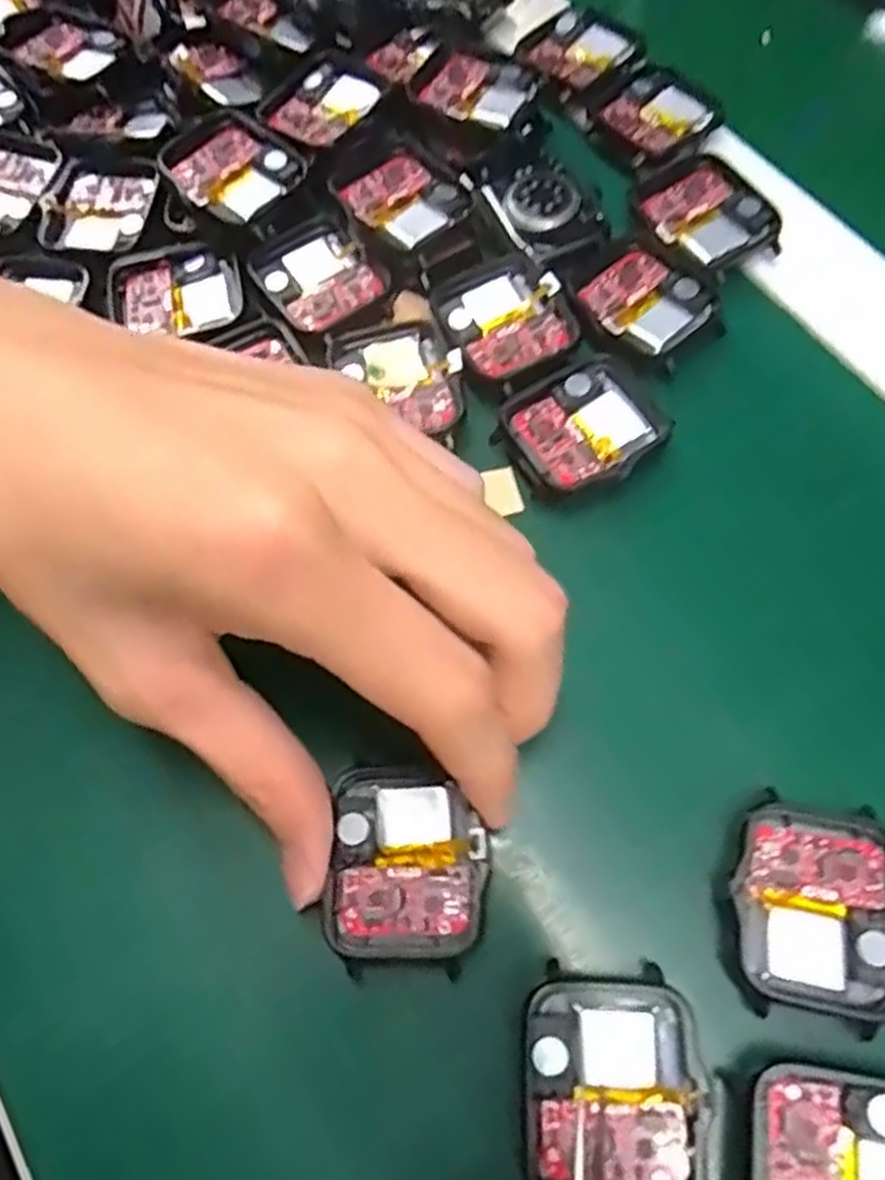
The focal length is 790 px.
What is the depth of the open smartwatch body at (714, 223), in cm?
26.0
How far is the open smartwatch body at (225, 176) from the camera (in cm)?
26.2
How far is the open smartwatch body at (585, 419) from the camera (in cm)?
23.1
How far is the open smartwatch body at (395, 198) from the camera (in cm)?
25.8
